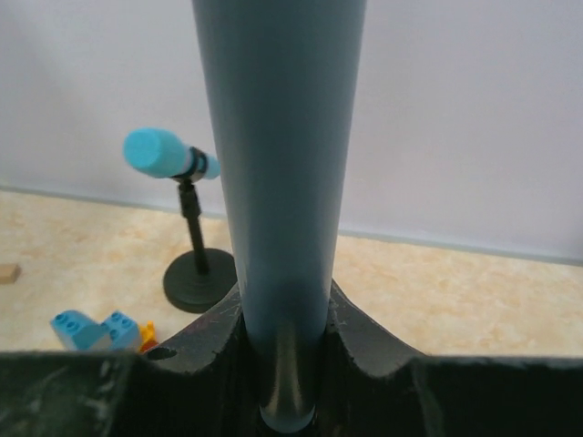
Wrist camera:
Operator: which is nearer, pixel (446, 380) or pixel (440, 35)
Robot: In this photo, of pixel (446, 380) and pixel (440, 35), the one closer to the camera is pixel (446, 380).
Operator: How far off is pixel (69, 37) from whoever took this picture?
Robot: The distance from the camera to pixel (69, 37) comes out to 56 centimeters.
Operator: What's the depth of pixel (560, 337) in this frame?
Robot: Pixel (560, 337) lies at roughly 52 centimeters from the camera.
Operator: Need the farther of pixel (361, 101) and pixel (299, 231) from the camera.
Robot: Comparing how far pixel (361, 101) and pixel (299, 231) are from the camera, the farther is pixel (361, 101).
Operator: Find the real distance, not the image one, between pixel (440, 35) and pixel (299, 231).
Robot: Pixel (440, 35) and pixel (299, 231) are 51 centimeters apart.
Operator: Can you measure pixel (446, 380) to pixel (560, 337)?
Robot: Straight-line distance, pixel (446, 380) to pixel (560, 337): 61 centimeters.
